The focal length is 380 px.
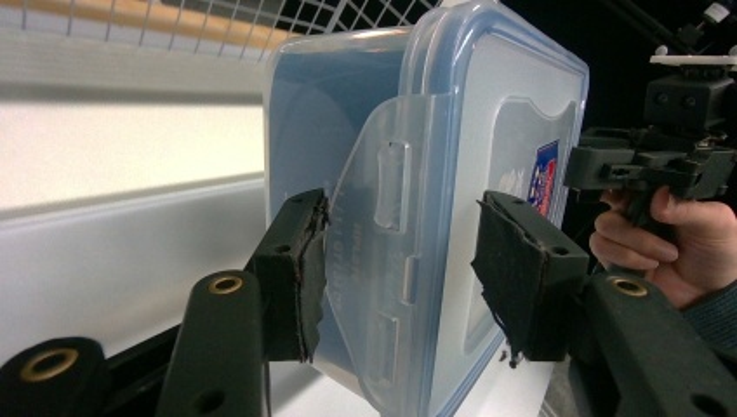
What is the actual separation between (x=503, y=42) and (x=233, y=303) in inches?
4.07

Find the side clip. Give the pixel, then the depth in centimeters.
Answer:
(383, 242), 9.9 centimeters

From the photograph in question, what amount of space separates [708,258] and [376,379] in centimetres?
27.0

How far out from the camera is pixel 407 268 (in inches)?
3.74

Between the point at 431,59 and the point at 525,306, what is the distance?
2.26 inches

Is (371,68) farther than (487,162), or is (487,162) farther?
(487,162)

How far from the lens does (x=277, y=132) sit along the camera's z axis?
0.455 feet

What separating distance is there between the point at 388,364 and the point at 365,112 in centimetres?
7.0

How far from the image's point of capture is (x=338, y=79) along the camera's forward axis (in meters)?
0.11

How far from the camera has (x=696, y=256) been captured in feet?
0.85

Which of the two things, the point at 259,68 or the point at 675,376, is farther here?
the point at 259,68

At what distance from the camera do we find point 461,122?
0.309 ft

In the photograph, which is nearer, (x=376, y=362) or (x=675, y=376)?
(x=675, y=376)

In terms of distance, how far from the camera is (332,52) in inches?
4.34

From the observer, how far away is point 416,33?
0.09 m

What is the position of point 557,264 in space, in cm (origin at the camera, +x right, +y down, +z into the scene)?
(3.4, 1.0, 6.9)

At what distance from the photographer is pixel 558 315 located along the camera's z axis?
0.07 meters

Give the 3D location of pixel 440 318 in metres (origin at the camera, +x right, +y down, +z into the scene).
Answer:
(0.019, 0.029, 0.100)
